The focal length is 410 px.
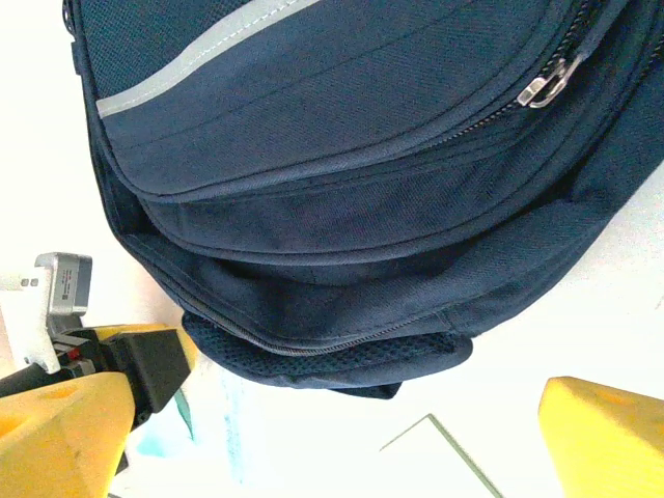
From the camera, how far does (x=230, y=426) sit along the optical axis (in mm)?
338

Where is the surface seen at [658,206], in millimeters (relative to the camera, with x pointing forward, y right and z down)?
(159, 129, -17)

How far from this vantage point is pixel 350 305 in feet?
0.55

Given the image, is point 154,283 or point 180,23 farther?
point 154,283

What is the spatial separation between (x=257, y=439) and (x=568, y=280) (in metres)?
0.26

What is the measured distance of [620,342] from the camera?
0.568 feet

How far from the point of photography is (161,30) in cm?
18.2

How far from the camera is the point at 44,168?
0.46 meters

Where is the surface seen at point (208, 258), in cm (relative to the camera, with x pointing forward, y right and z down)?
(21.3, -6.4, 0.5)

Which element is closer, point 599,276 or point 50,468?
point 50,468

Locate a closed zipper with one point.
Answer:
(546, 85)

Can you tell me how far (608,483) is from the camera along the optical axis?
0.07m

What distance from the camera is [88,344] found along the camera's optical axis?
273 mm

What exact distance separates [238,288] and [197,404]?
0.703 ft

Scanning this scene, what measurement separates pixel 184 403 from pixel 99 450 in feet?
1.03

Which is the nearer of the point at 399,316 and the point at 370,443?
the point at 399,316

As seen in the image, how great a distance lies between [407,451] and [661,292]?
0.519 ft

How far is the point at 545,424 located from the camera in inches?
3.65
